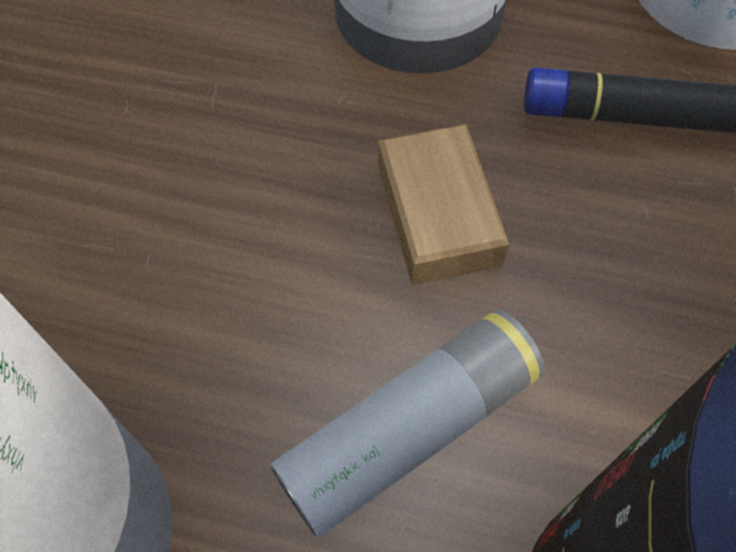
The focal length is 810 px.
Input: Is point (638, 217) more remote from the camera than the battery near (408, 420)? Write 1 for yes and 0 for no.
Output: 1
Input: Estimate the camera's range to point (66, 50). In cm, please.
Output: ~27.2 cm
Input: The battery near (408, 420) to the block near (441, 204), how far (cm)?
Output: ~6.4 cm
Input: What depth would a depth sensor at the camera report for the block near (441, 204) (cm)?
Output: ~22.5 cm
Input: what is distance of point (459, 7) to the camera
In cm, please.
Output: ~24.3 cm
